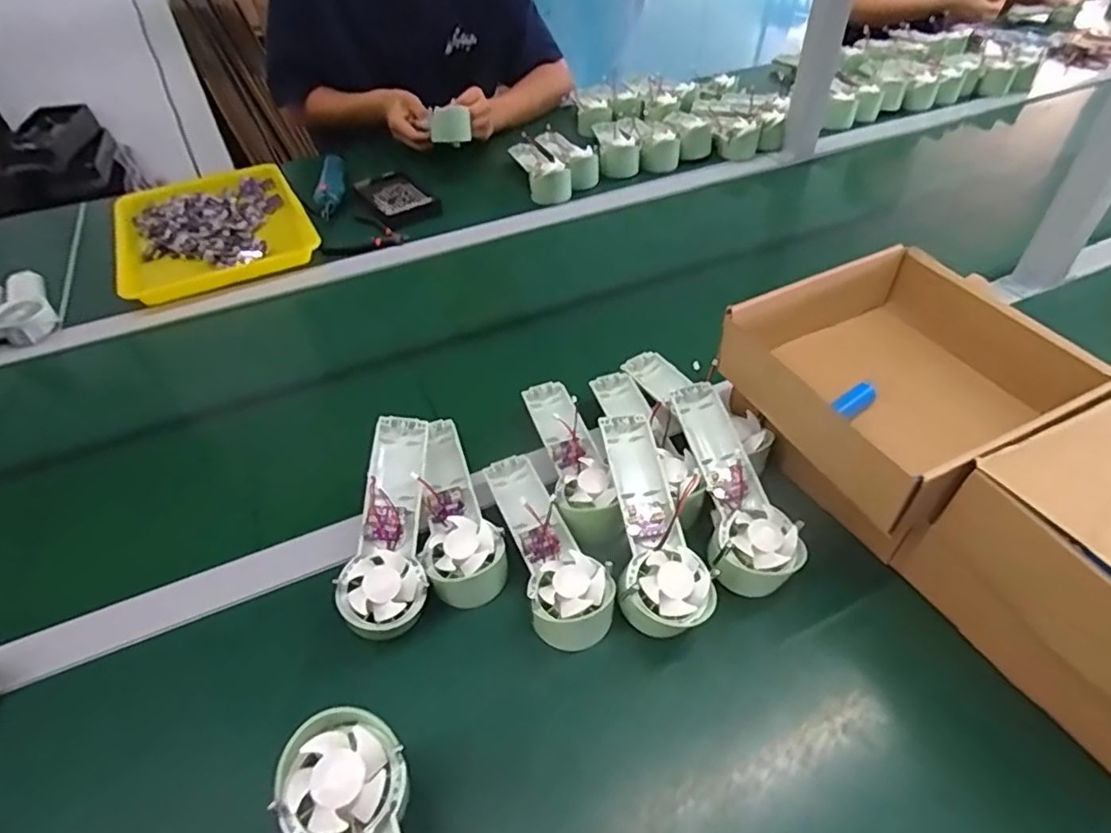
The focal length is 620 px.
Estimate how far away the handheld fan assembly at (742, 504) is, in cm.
50.4
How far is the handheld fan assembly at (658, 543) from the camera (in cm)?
48.2
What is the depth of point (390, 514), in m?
0.462
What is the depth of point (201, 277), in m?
0.860
